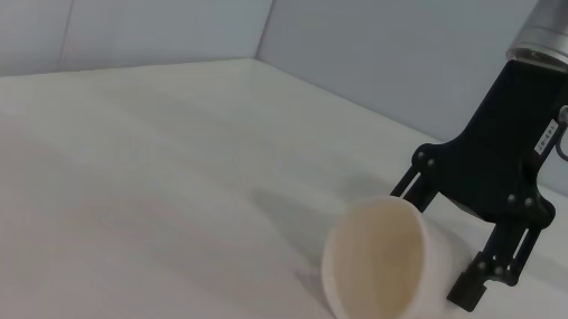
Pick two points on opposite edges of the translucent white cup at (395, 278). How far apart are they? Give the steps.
Physical size ~ 7.7 cm
Edge pixels: (332, 230), (443, 314)
Size in pixels = sqrt((443 - 332)**2 + (314 - 230)**2) = 139 px
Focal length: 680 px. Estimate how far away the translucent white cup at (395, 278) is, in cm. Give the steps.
Depth = focal length * physical size / size in pixels = 680 * 7.7 / 139 = 37.7 cm
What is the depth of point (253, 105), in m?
0.714
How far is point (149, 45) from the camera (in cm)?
71.4
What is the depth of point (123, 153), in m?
0.496
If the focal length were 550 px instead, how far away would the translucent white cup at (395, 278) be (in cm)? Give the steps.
Depth = focal length * physical size / size in pixels = 550 * 7.7 / 139 = 30.5 cm
